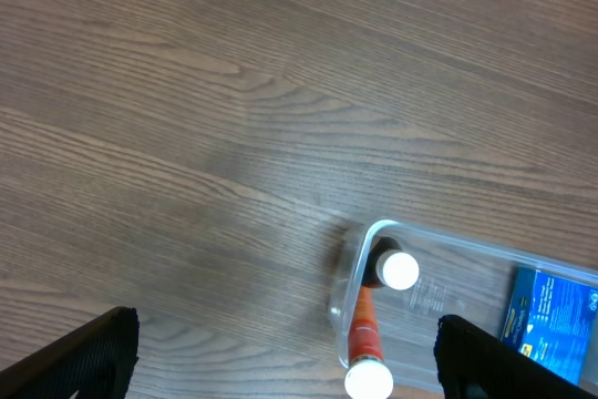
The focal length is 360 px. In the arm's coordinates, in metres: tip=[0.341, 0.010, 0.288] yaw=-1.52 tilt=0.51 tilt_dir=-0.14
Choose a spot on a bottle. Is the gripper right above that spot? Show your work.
Bottle: pixel (391, 270)
Spot straight below the gripper: (255, 243)
Gap right in the image ≈ 0.105 m
Gap up in the image ≈ -0.012 m
Image right, in the arm's axes = (cos(yaw), sin(yaw)) = (cos(-1.52), sin(-1.52)) = (0.051, -0.999)
Image up, in the arm's axes = (-sin(yaw), cos(yaw)) = (0.999, 0.051)
Move = gap right * image right + gap up * image up = 0.105 * (0.051, -0.999) + (-0.012) * (0.999, 0.051) = (-0.007, -0.106) m
New position = tip + move = (0.341, 0.010) + (-0.007, -0.106) = (0.334, -0.096) m
Length of the move = sqrt((-0.007)^2 + (-0.106)^2) = 0.106 m
Lined up (within 0.02 m)? 0.106 >= 0.02, so no
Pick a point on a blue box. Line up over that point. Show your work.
Blue box: pixel (546, 331)
Spot straight below the gripper: (255, 243)
Gap right in the image ≈ 0.305 m
Gap up in the image ≈ -0.091 m
Image right, in the arm's axes = (cos(yaw), sin(yaw)) = (cos(-1.52), sin(-1.52)) = (0.051, -0.999)
Image up, in the arm's axes = (-sin(yaw), cos(yaw)) = (0.999, 0.051)
Move = gap right * image right + gap up * image up = 0.305 * (0.051, -0.999) + (-0.091) * (0.999, 0.051) = (-0.075, -0.309) m
New position = tip + move = (0.341, 0.010) + (-0.075, -0.309) = (0.266, -0.299) m
Length of the move = sqrt((-0.075)^2 + (-0.309)^2) = 0.318 m
Lined up to begin with (within 0.02 m)? 0.318 >= 0.02, so no
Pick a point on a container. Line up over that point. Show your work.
Container: pixel (463, 287)
Spot straight below the gripper: (255, 243)
Gap right in the image ≈ 0.237 m
Gap up in the image ≈ -0.050 m
Image right, in the arm's axes = (cos(yaw), sin(yaw)) = (cos(-1.52), sin(-1.52)) = (0.051, -0.999)
Image up, in the arm's axes = (-sin(yaw), cos(yaw)) = (0.999, 0.051)
Move = gap right * image right + gap up * image up = 0.237 * (0.051, -0.999) + (-0.050) * (0.999, 0.051) = (-0.038, -0.239) m
New position = tip + move = (0.341, 0.010) + (-0.038, -0.239) = (0.303, -0.229) m
Length of the move = sqrt((-0.038)^2 + (-0.239)^2) = 0.242 m
Lined up to begin with (within 0.02 m)? 0.242 >= 0.02, so no
